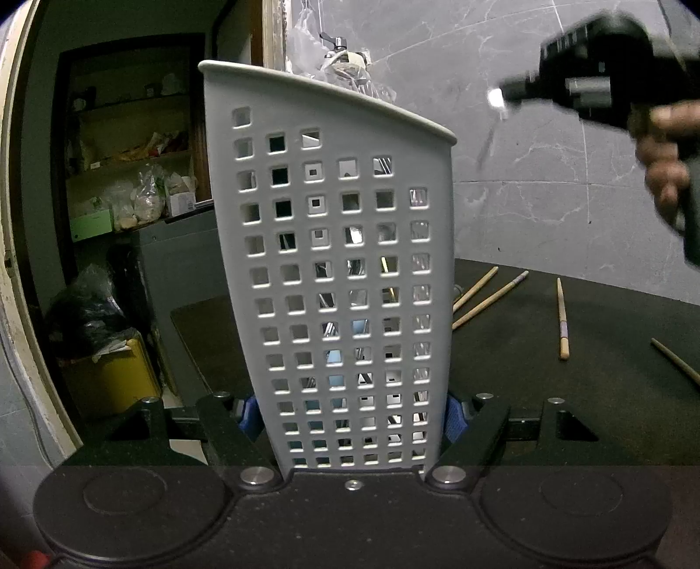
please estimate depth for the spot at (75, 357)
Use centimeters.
About 108.4 centimeters
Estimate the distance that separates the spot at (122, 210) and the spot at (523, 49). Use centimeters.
About 190.4 centimeters
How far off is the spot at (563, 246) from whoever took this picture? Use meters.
About 0.428 meters
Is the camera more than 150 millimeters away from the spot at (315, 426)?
No
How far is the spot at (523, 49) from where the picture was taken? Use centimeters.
About 35.5 centimeters
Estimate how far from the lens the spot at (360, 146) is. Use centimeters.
About 8.0 centimeters
